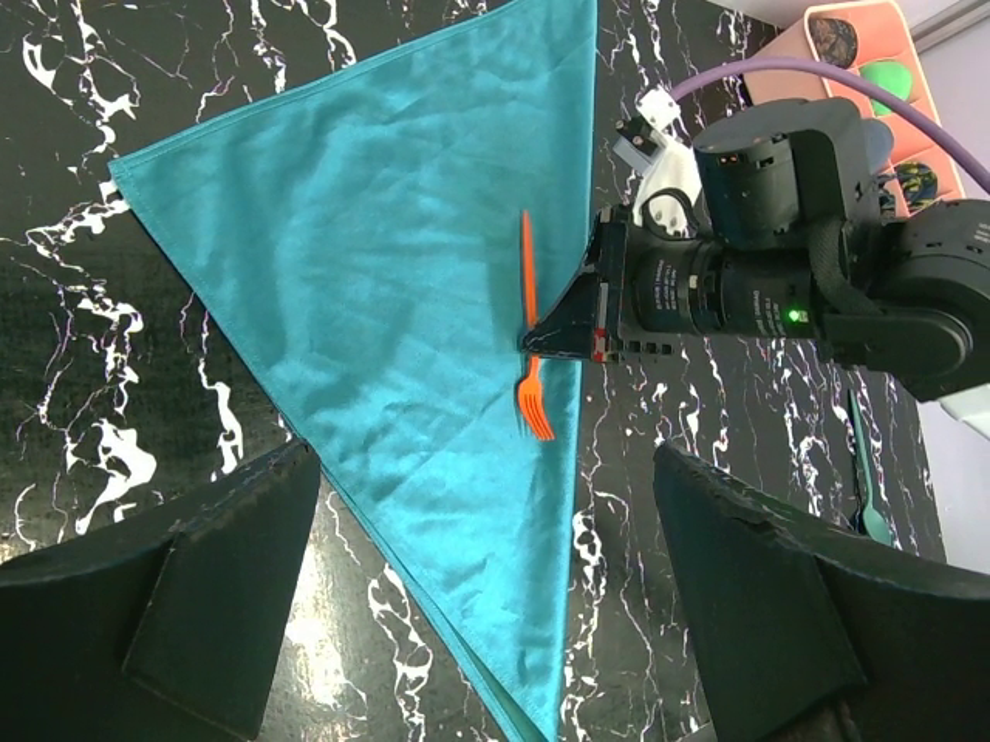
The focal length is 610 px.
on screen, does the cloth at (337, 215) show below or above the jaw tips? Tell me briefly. The cloth at (337, 215) appears above the jaw tips in the picture.
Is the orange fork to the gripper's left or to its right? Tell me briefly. Right, that's it.
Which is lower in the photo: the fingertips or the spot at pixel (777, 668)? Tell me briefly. In the photo, the spot at pixel (777, 668) appears lower than the fingertips.
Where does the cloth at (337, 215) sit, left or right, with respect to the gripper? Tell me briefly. From what I can see, left.
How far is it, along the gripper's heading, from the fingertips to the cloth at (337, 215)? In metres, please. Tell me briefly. Still 0.257 meters.
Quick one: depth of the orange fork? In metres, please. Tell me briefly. Maybe 0.455 meters.
